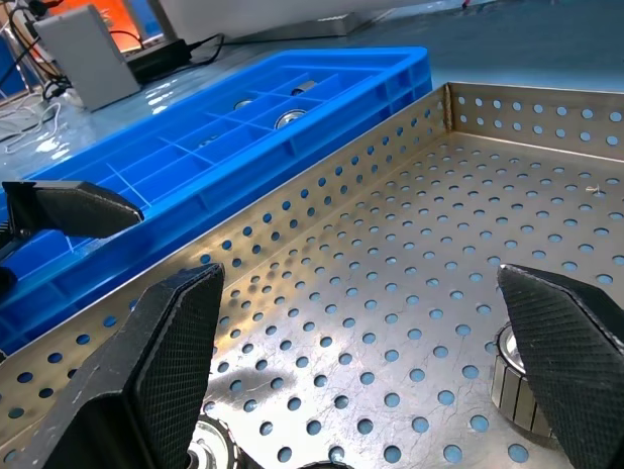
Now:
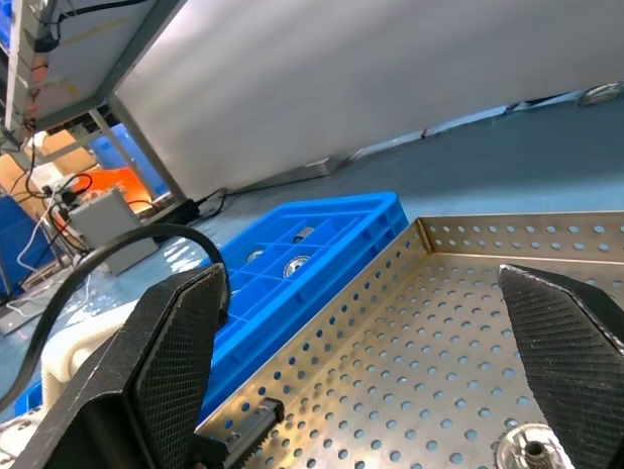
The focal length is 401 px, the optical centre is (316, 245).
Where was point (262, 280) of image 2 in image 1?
[247, 128]
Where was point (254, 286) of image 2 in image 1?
[238, 133]
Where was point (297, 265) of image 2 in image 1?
[292, 118]
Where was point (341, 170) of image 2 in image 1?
[360, 32]
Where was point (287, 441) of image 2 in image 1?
[248, 303]
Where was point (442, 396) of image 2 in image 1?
[436, 284]
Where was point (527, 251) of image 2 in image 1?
[572, 143]
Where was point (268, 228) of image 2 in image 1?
[264, 77]
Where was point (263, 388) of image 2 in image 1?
[228, 242]
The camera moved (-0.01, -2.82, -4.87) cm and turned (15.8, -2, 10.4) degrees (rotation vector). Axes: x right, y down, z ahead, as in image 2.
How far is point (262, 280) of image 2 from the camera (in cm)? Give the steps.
Match in image 1: (247, 128)
Lens distortion: small
With the camera's turn undone = (247, 128) rotated by (-15.8, 2, -10.4) degrees = (254, 254)
Disparity in y = 254 - 280 = -26 px
Pixels from centre = 254 - 245 = 9 px
Depth = (focal length * move down - pixels from centre * move ahead) / disparity = (401 * (-2.82) - 9 * (-4.87)) / (-26) = (-1130.82 - (-43.83)) / (-26) = -1086.99 / (-26) = 41.8 cm
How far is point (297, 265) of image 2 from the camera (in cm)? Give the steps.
Match in image 1: (292, 118)
Lens distortion: small
With the camera's turn undone = (292, 118) rotated by (-15.8, 2, -10.4) degrees = (295, 237)
Disparity in y = 237 - 265 = -28 px
Pixels from centre = 237 - 245 = -8 px
Depth = (focal length * move down - pixels from centre * move ahead) / disparity = (401 * (-2.82) - (-8) * (-4.87)) / (-28) = (-1130.82 - 38.96) / (-28) = -1169.78 / (-28) = 41.8 cm
